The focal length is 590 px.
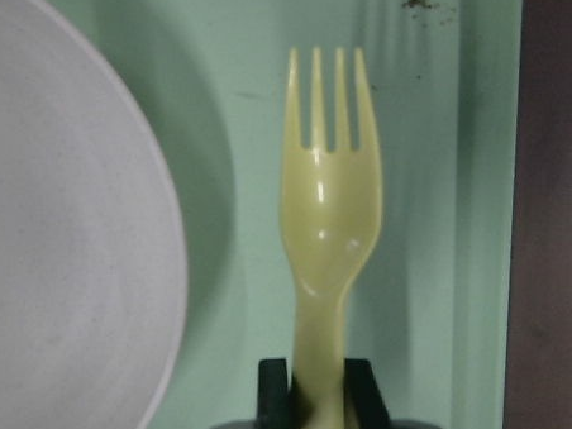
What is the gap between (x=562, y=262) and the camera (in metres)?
0.214

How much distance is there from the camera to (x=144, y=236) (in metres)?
0.187

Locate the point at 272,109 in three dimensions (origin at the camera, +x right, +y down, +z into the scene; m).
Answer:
(-0.004, -0.035, 0.192)

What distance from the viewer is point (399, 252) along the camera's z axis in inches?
8.18

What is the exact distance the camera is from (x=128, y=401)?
0.661 feet

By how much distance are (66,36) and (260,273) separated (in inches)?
3.91

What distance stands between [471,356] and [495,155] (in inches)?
2.95

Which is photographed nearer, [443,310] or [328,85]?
[328,85]

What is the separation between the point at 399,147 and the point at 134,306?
10.5 centimetres

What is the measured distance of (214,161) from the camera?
195 mm

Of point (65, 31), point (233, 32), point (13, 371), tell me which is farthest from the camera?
point (13, 371)

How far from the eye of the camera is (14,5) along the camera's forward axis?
0.527 feet

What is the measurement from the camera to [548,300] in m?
0.217

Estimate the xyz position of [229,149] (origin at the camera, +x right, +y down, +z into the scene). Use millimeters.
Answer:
(-19, -22, 195)

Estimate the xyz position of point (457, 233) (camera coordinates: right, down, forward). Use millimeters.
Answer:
(60, 7, 207)

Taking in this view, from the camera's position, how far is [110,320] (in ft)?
0.671

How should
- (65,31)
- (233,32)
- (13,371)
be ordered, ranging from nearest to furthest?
(65,31), (233,32), (13,371)

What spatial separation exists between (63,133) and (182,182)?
4.1 centimetres

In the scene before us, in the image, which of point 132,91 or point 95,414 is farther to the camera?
point 95,414

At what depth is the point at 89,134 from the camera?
0.184 metres

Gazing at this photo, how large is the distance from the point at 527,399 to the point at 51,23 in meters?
0.210

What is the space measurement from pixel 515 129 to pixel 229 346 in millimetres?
122

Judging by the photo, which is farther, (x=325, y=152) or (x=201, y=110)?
(x=201, y=110)
